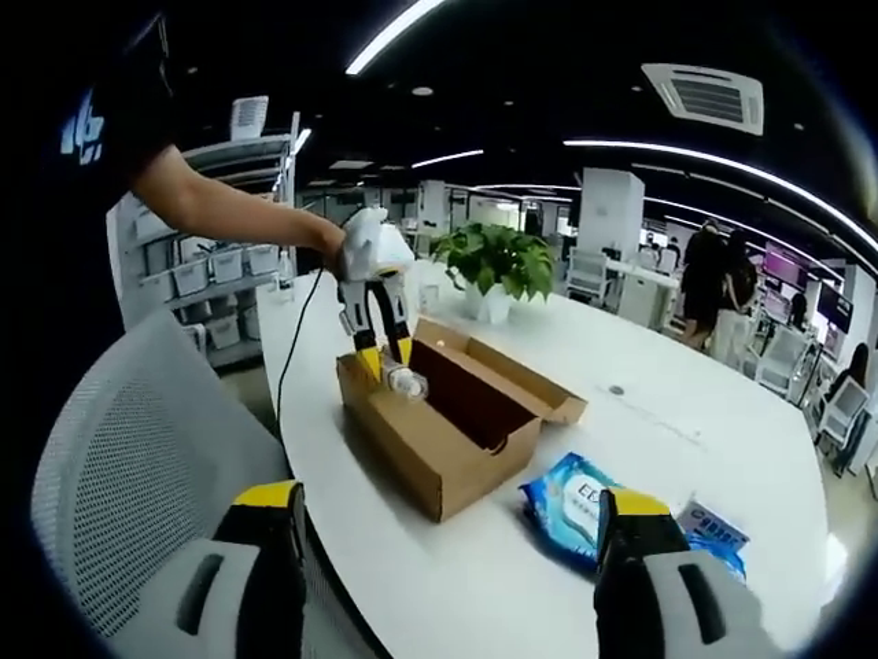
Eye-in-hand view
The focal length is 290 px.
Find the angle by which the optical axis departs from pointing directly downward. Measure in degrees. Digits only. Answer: 68
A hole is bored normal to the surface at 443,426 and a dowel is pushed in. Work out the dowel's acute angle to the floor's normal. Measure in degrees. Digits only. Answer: 2
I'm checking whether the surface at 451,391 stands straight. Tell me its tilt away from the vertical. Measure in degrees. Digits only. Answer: 8
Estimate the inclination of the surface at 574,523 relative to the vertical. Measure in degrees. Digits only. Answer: 79
